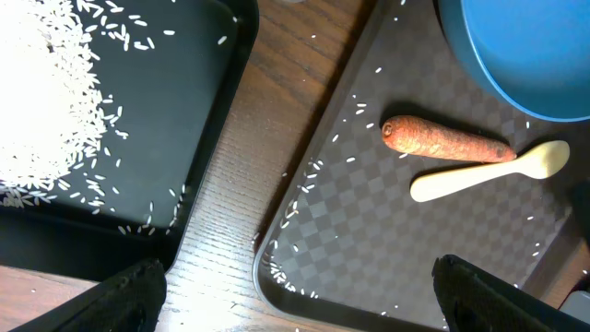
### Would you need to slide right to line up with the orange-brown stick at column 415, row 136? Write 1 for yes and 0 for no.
1

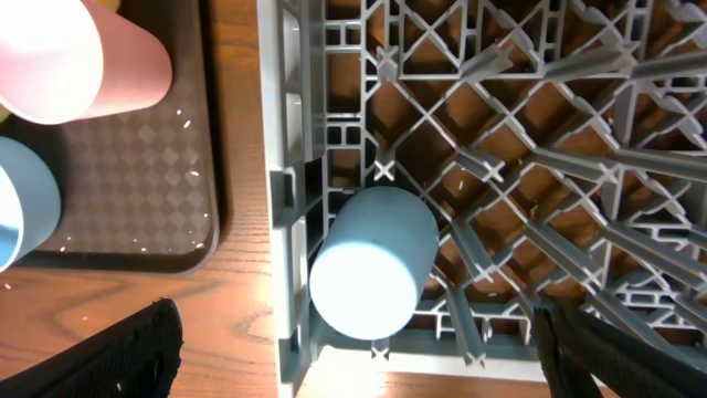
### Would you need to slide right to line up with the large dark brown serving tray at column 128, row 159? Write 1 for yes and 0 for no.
0

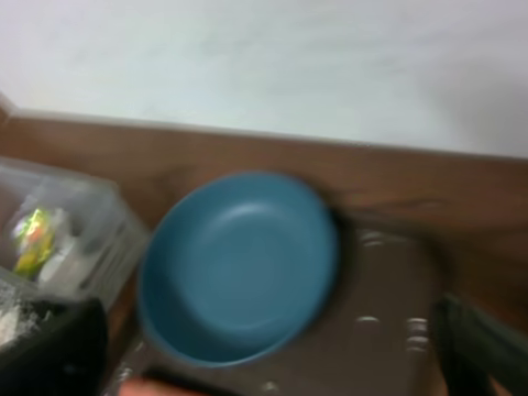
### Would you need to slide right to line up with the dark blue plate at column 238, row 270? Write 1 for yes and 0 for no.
0

